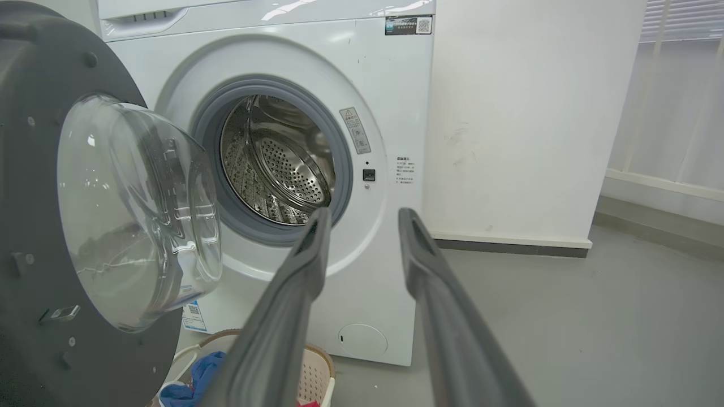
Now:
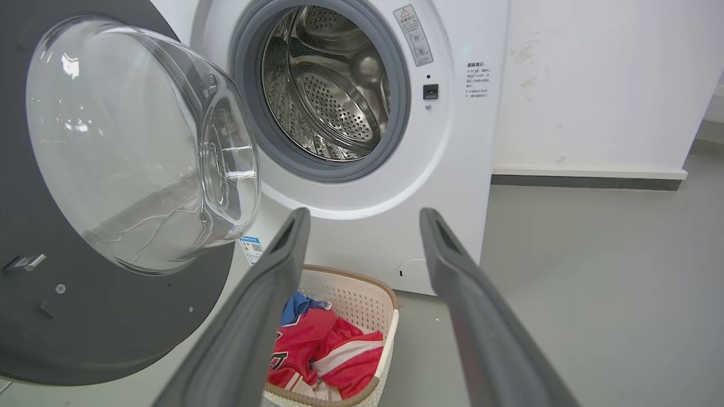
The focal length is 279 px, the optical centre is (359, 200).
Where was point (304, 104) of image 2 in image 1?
[260, 165]
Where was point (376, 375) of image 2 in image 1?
out of view
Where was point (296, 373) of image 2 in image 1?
out of view
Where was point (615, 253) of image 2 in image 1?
[535, 315]
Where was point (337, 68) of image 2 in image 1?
[295, 136]
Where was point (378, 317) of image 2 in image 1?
[316, 386]
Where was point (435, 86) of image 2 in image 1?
[373, 170]
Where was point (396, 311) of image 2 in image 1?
[332, 379]
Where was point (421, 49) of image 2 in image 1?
[361, 141]
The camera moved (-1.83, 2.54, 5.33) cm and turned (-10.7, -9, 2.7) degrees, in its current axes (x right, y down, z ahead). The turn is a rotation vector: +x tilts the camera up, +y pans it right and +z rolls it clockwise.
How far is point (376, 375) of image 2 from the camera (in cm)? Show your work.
In image 1: out of view, so can't triangulate
Estimated depth ≈ 39.8 cm
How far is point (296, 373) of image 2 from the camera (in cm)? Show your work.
In image 1: out of view, so can't triangulate
Estimated depth ≈ 47.7 cm
